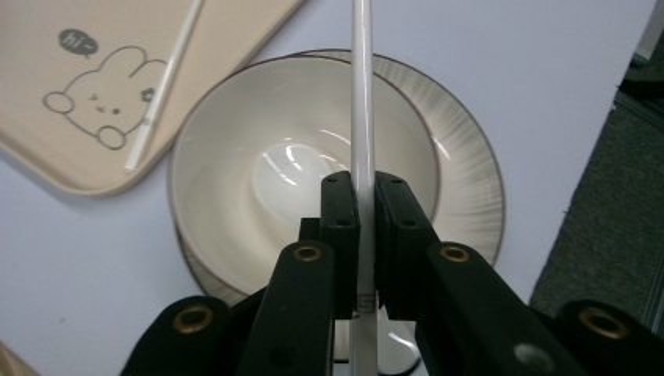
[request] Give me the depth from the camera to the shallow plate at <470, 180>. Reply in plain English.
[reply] 205mm or so.
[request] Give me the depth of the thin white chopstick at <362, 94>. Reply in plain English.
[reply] 115mm or so.
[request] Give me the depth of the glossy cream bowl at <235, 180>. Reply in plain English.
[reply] 181mm or so.
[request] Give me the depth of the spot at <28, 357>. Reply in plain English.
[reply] 180mm or so.
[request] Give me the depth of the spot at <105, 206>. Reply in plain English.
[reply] 209mm or so.
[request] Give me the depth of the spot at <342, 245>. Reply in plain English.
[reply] 78mm or so.
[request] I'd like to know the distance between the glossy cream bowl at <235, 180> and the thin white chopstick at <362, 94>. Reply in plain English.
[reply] I get 94mm.
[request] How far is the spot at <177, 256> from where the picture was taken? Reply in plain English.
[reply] Close to 202mm.
